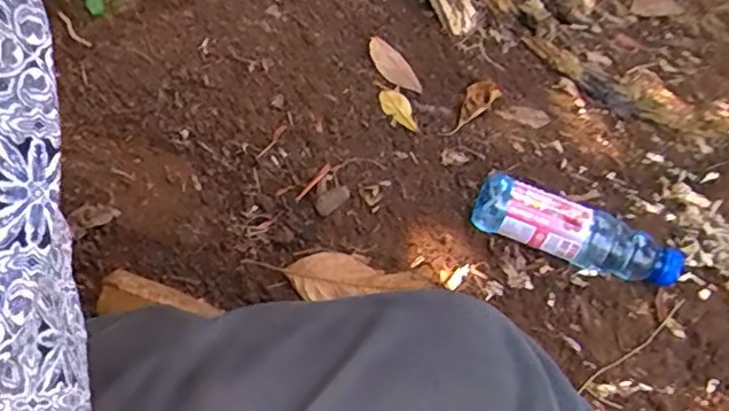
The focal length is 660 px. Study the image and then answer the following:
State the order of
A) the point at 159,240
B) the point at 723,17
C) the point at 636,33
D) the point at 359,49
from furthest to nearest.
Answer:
the point at 723,17 → the point at 636,33 → the point at 359,49 → the point at 159,240

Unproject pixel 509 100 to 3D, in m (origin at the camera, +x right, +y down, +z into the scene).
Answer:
(0.222, -0.161, 1.016)

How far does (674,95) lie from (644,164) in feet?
1.132

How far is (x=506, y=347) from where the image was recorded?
1.107ft

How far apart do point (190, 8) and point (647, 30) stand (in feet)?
3.655

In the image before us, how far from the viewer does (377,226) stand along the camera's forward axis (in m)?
0.723

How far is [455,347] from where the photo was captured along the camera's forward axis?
32.5 centimetres

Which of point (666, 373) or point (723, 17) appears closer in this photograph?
point (666, 373)

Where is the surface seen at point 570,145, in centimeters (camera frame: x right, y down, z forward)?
(31.0, -9.1, 99.9)

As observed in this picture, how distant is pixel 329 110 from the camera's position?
83.1cm

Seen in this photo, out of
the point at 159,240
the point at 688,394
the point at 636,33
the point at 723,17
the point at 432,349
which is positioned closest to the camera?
the point at 432,349

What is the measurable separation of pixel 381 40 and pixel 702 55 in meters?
0.978

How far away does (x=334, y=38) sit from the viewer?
0.946 meters

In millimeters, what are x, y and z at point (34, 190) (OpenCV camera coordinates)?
(-84, -4, 171)

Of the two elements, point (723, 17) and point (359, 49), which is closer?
point (359, 49)

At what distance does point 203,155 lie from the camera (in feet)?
2.324

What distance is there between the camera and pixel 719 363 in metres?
0.718

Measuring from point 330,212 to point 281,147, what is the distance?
0.100 metres

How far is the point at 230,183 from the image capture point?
0.701 meters

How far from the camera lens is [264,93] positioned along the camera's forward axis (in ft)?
2.635

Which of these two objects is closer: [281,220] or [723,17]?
[281,220]

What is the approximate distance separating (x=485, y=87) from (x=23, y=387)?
0.881 m

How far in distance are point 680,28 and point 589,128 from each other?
0.789 metres
